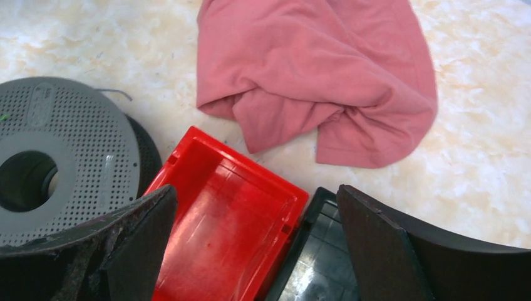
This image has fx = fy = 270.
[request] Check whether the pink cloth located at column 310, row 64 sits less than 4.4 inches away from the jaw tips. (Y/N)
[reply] N
